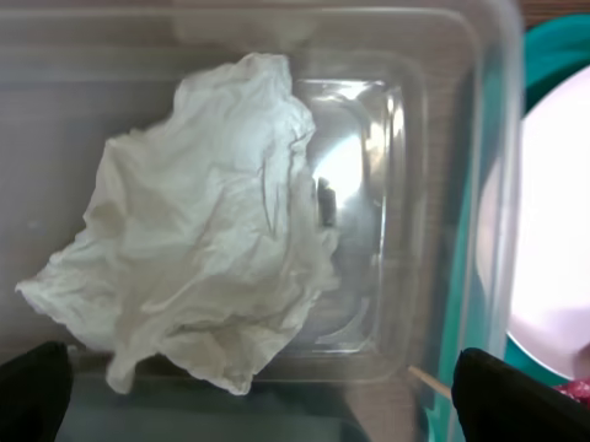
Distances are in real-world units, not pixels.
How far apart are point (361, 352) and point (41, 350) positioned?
198mm

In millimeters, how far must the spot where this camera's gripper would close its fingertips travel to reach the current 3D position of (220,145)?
128

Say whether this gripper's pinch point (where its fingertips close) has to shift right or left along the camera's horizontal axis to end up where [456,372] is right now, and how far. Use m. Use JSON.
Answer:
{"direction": "right", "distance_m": 0.047}

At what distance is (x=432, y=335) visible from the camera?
24.7 centimetres

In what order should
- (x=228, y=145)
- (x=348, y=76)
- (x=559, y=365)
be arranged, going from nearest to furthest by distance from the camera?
(x=228, y=145) → (x=348, y=76) → (x=559, y=365)

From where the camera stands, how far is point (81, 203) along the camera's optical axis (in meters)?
0.225

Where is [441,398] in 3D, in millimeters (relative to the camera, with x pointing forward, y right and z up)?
(248, 89, -108)

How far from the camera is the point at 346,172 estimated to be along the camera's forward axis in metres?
0.227

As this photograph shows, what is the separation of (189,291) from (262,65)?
12.0 cm

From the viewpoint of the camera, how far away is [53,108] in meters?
0.217

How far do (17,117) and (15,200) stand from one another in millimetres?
49

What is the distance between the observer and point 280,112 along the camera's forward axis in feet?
0.636

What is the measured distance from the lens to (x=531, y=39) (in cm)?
21.9

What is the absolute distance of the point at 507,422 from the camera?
3.15 inches

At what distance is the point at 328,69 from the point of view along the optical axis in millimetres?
221

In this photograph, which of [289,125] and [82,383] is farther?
[82,383]

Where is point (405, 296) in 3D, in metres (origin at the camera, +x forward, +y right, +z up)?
(0.244, 0.065, -0.045)

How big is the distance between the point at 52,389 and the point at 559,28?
10.65 inches

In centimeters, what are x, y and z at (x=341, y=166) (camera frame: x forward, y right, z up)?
(22.6, 2.5, 3.1)

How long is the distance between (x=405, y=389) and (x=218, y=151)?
190mm

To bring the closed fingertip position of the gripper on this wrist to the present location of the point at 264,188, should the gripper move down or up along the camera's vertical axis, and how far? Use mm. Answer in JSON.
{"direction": "up", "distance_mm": 51}

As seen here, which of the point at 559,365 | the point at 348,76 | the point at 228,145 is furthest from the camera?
the point at 559,365

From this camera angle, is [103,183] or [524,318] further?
[524,318]

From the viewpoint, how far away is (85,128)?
22.0 centimetres

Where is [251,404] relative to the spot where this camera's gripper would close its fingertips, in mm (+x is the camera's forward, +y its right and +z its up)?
(159, -20, -84)

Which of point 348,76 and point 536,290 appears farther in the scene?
point 536,290

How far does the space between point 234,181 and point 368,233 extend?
0.084 metres
